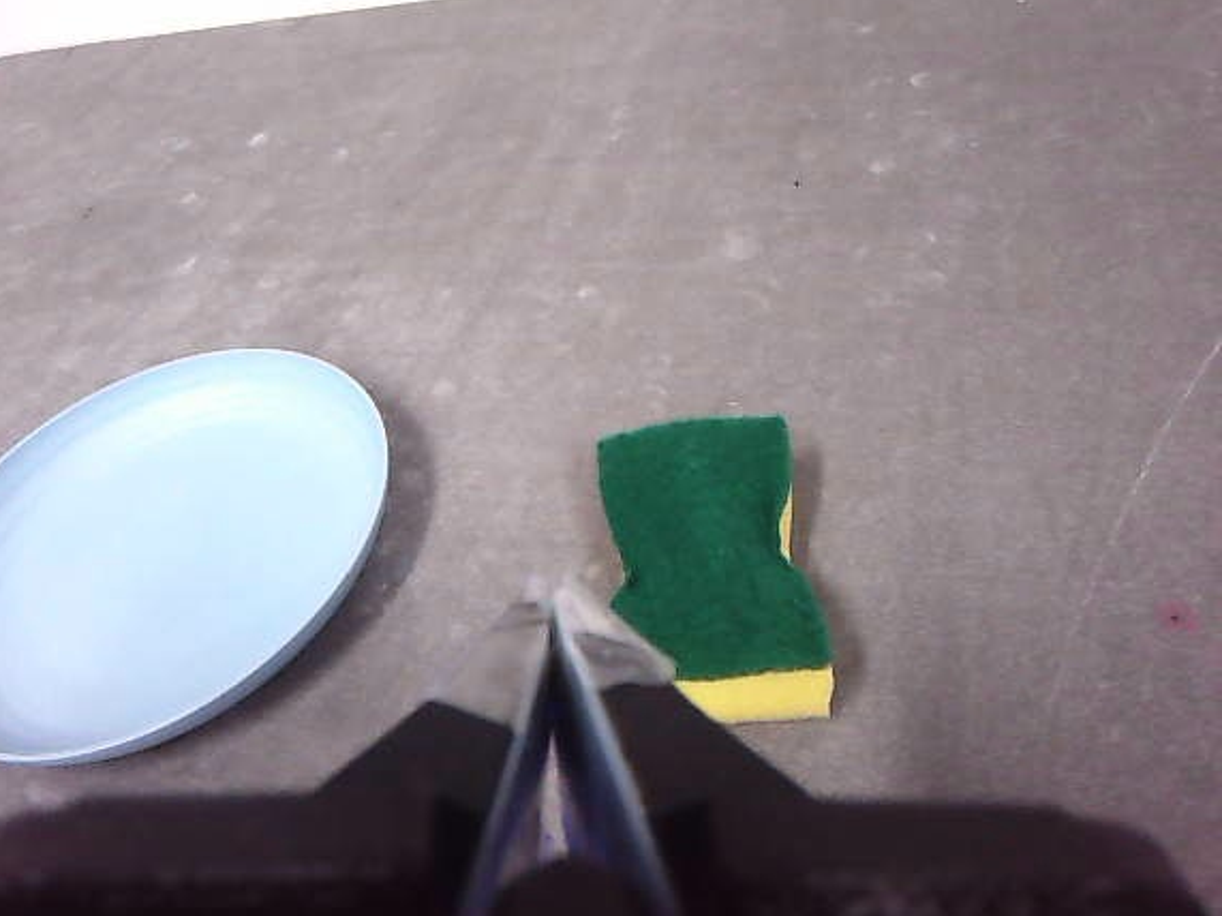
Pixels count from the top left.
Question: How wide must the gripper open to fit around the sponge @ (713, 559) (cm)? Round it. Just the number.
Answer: 6

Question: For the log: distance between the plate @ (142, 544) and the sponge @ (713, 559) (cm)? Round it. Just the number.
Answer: 25

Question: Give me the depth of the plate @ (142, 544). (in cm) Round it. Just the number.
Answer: 41

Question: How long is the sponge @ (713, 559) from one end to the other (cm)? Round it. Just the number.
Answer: 10

